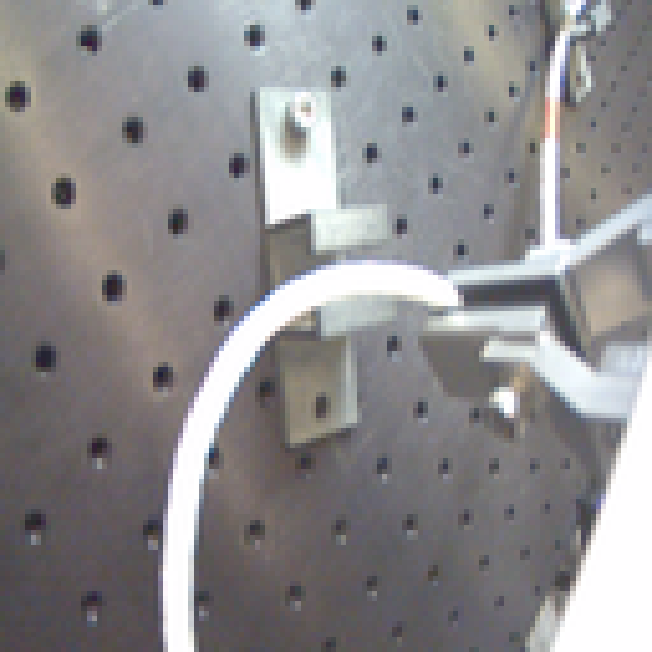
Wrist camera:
Relative to the camera, the fixture at [313, 191] sits at a depth of 17 cm.
As far as I can tell, pixel [48, 567] is 12 cm from the camera.
Depth-wise, of pixel [354, 425] and pixel [267, 160], the nearer is pixel [267, 160].
The z-distance from the camera to pixel [308, 241] is 14 cm.
